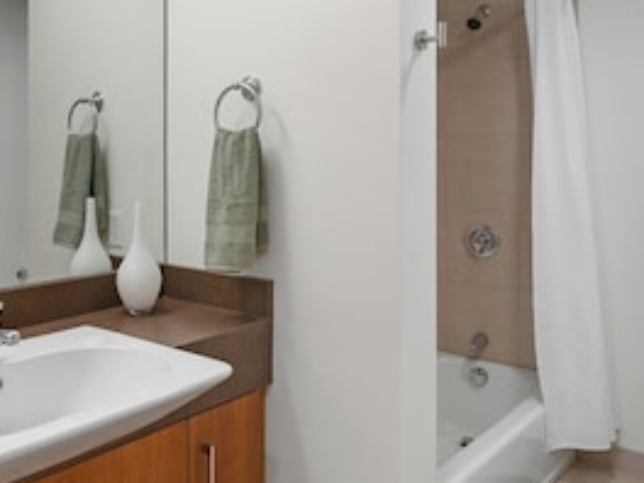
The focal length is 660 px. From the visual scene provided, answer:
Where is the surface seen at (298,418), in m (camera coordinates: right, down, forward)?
(-0.08, 0.46, 1.82)

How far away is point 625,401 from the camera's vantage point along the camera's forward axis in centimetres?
297

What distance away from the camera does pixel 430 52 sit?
1.68 metres

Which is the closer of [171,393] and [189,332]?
[171,393]

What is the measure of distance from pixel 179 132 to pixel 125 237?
1.20 feet

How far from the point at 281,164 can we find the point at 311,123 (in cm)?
14

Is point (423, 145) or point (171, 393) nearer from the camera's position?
point (171, 393)

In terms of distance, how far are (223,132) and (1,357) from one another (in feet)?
2.60

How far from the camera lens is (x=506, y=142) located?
9.96ft

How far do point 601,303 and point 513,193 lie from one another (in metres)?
0.56

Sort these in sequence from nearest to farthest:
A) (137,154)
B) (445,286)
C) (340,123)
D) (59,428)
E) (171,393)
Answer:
(59,428) → (171,393) → (340,123) → (137,154) → (445,286)

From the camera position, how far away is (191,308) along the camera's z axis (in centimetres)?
195

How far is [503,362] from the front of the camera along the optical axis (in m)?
3.15

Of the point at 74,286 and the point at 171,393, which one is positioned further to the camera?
the point at 74,286

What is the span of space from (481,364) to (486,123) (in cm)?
109

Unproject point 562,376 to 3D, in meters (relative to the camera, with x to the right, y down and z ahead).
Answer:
(0.88, 0.49, 2.73)

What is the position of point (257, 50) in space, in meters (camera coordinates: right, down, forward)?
(-0.19, -0.54, 1.77)

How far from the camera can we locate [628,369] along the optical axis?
294 cm

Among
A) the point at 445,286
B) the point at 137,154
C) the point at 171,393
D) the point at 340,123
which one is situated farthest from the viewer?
the point at 445,286

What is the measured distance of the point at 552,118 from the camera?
8.84 ft

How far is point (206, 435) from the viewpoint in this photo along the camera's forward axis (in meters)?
1.64

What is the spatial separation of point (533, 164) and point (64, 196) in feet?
6.14

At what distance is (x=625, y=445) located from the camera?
299 centimetres
